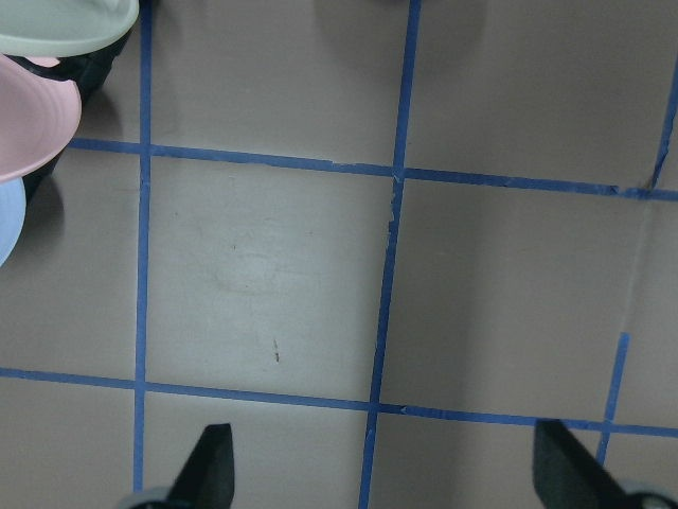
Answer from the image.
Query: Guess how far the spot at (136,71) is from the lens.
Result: roughly 45.0 cm
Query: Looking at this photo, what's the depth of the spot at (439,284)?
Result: roughly 48.1 cm
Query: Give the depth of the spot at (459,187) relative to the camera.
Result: roughly 46.3 cm
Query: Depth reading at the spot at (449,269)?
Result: roughly 47.8 cm
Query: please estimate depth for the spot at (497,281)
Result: roughly 47.9 cm
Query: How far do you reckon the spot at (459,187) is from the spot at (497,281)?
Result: roughly 10.0 cm
